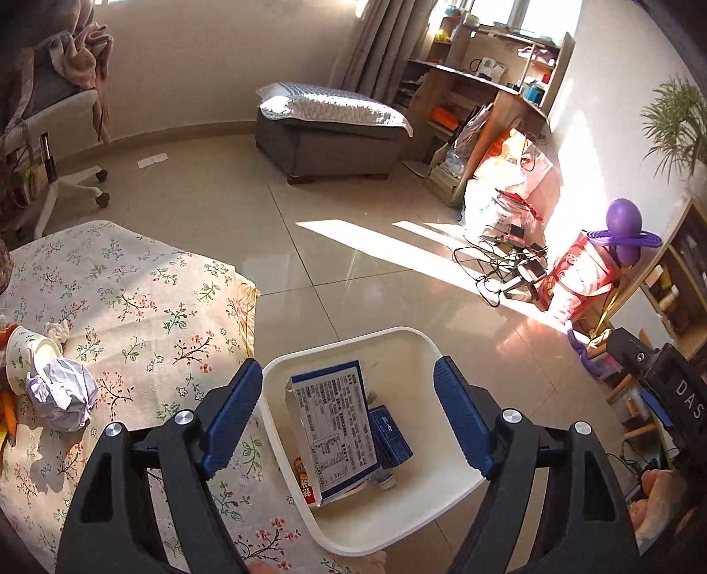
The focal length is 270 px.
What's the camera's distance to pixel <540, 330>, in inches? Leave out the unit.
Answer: 32.3
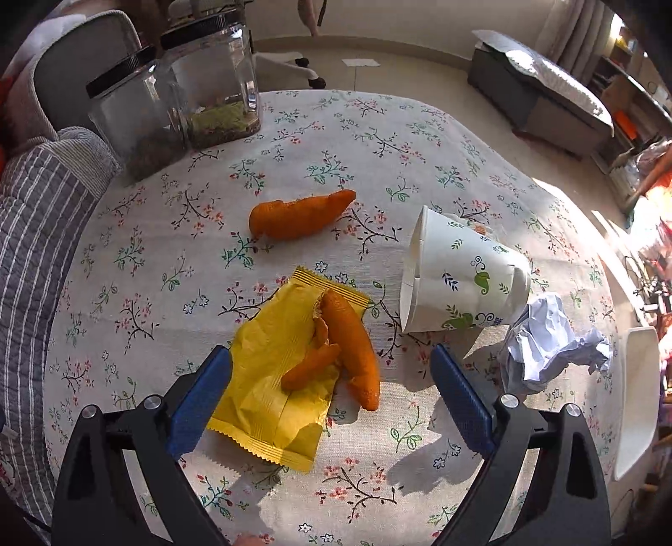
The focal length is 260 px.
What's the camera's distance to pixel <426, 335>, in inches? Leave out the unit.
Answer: 6.8
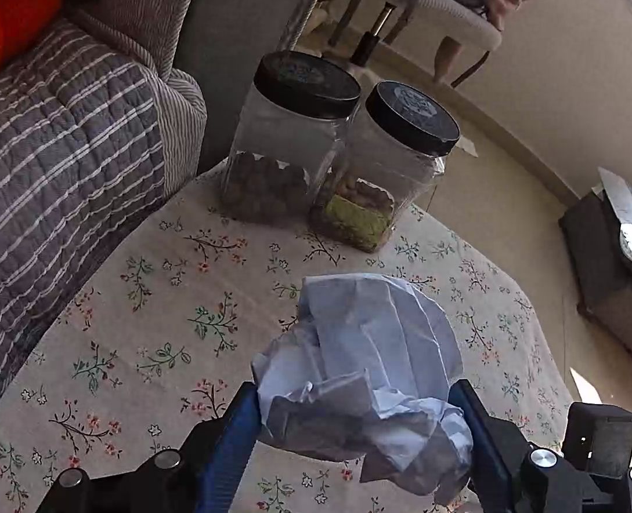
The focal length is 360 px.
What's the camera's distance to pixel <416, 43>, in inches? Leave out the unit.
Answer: 55.7
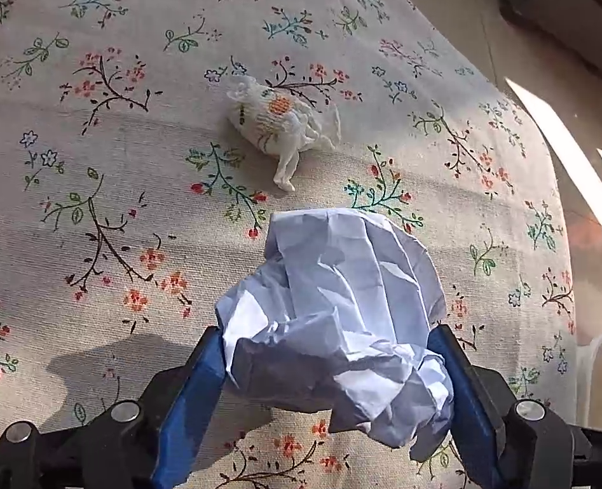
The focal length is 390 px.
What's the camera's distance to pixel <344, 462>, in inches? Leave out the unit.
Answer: 6.2
